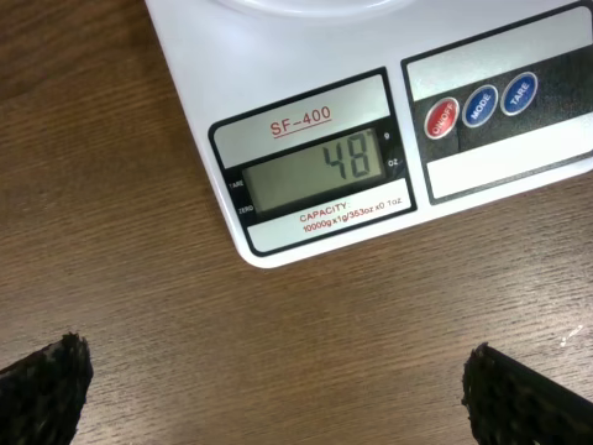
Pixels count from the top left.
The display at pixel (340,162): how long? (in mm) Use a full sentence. Judging from the image, the display at pixel (340,162) is about 51 millimeters long.
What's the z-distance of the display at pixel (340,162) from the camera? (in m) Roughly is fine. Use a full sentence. From the lens, the display at pixel (340,162) is about 0.15 meters away.
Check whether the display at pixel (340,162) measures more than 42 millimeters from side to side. nope
